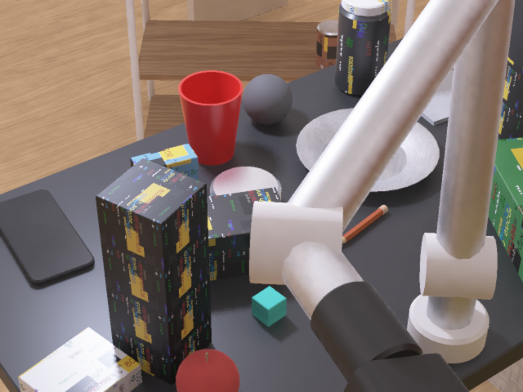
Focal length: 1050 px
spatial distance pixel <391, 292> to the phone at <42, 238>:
0.40 m.
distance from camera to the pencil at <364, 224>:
1.23 m.
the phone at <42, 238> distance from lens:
1.21 m.
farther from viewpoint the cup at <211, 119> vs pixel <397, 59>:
The cup at <211, 119>.
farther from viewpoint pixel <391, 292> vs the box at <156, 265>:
Pixel <391, 292>.
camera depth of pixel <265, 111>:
1.37 m.
